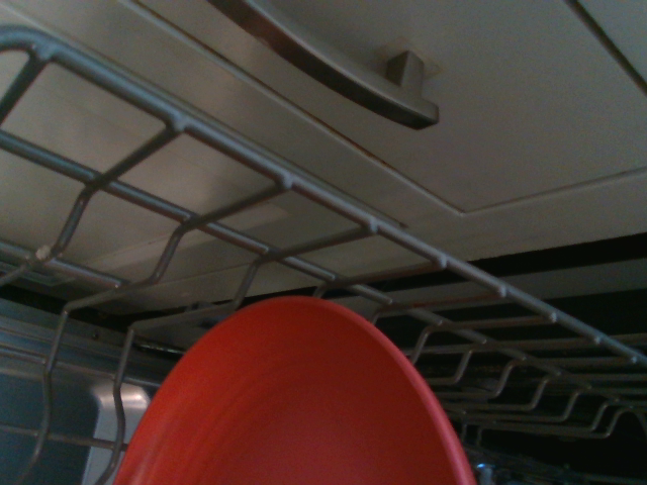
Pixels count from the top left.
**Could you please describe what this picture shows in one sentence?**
A round red dish stands by a grey wire dishwasher rack, with a white cabinet front and a curved metal handle above.

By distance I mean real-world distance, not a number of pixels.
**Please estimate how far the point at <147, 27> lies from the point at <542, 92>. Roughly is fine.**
160mm or so.

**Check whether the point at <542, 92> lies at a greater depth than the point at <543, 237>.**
No.

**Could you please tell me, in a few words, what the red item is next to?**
A grey wire rack

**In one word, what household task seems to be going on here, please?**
Dishwashing

